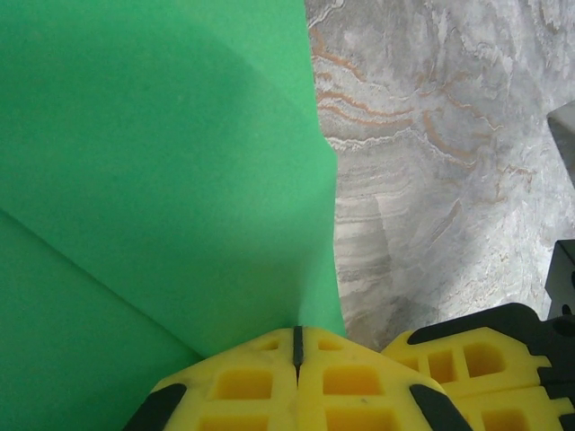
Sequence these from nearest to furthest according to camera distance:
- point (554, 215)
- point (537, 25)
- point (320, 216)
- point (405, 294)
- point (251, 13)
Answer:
point (251, 13)
point (320, 216)
point (405, 294)
point (537, 25)
point (554, 215)

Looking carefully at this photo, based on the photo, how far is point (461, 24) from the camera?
11.9 cm

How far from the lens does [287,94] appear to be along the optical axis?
0.244 feet

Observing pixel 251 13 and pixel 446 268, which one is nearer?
pixel 251 13

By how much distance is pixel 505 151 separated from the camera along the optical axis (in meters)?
0.171

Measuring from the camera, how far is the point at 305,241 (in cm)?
8.5

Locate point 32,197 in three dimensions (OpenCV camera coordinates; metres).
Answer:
(-0.035, -0.003, 0.047)

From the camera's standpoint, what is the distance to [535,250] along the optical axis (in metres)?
0.252

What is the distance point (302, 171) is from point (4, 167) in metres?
0.052

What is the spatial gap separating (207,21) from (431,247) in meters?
0.116

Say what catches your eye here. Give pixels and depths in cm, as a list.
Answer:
- paper (162, 135): 5.7 cm

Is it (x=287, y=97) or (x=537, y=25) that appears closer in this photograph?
(x=287, y=97)

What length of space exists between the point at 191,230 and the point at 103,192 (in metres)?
0.016

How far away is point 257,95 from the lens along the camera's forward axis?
6.9 centimetres

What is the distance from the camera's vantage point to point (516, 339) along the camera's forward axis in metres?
0.099

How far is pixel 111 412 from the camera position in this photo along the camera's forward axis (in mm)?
63

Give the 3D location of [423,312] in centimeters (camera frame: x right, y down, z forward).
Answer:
(5.6, 4.0, 14.8)

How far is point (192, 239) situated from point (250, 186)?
1.5 centimetres
